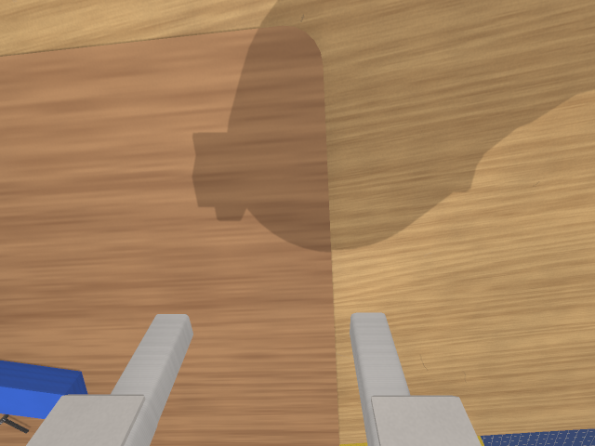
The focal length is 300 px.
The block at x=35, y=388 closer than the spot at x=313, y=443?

Yep

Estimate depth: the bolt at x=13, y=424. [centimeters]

Depth: 25.0 cm.

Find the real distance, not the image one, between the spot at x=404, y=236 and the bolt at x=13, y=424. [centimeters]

About 34.4 cm apart.

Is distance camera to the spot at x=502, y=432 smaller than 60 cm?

Yep

